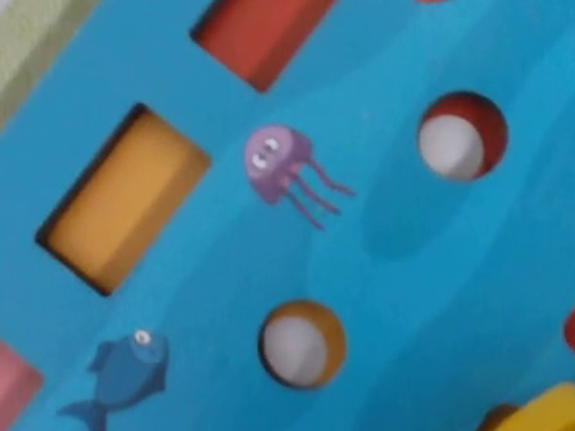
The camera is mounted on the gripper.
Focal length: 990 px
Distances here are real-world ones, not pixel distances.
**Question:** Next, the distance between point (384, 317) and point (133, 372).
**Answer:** They're about 3.6 centimetres apart.

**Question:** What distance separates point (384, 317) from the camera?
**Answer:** Roughly 13.5 centimetres from the viewpoint.

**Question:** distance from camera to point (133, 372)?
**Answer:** Depth: 14.0 centimetres.

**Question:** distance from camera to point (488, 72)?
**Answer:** Roughly 13.5 centimetres from the viewpoint.

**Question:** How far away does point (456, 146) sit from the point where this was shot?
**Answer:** Point (456, 146) sits about 13.9 centimetres away.

